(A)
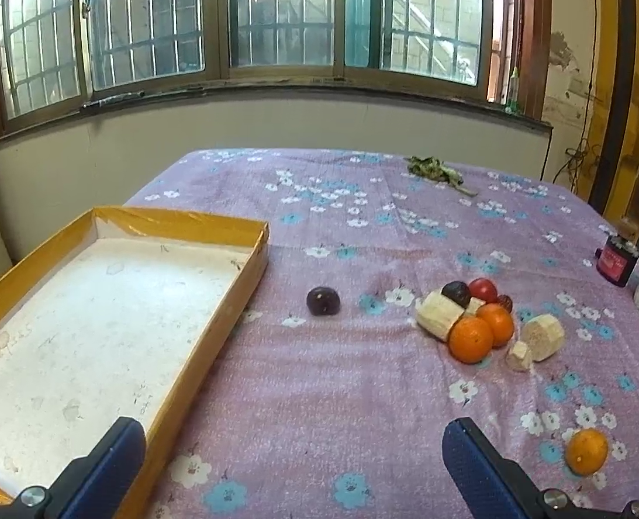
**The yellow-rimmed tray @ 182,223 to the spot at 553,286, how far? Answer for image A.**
I'd say 16.9 inches.

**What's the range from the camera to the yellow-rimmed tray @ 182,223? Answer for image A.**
It's 14.6 inches away.

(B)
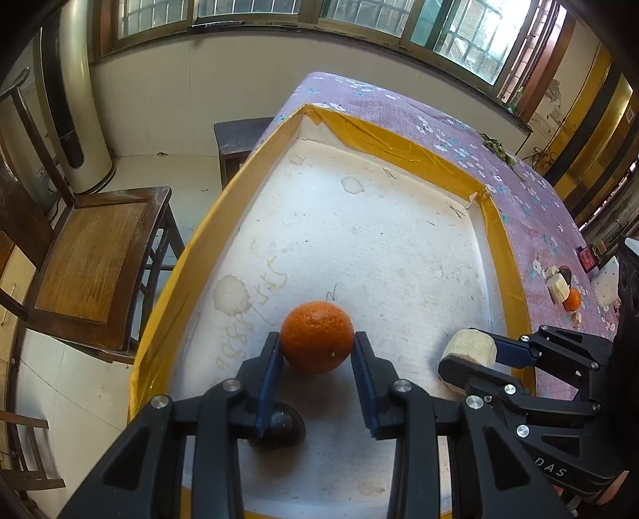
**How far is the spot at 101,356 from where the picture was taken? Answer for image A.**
The depth is 9.2 inches.

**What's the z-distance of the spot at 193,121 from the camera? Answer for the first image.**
The camera is 50.5 inches from the spot at 193,121.

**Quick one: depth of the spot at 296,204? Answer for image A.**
19.4 inches, roughly.

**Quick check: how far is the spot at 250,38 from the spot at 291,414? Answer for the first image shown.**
Looks like 60.0 inches.

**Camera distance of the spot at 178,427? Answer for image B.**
Close to 2.4 inches.

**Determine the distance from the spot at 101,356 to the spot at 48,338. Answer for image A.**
Roughly 2.5 inches in a straight line.

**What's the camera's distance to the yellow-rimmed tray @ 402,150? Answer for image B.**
The yellow-rimmed tray @ 402,150 sits about 8.9 inches away.

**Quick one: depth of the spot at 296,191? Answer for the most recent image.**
The depth is 7.5 inches.

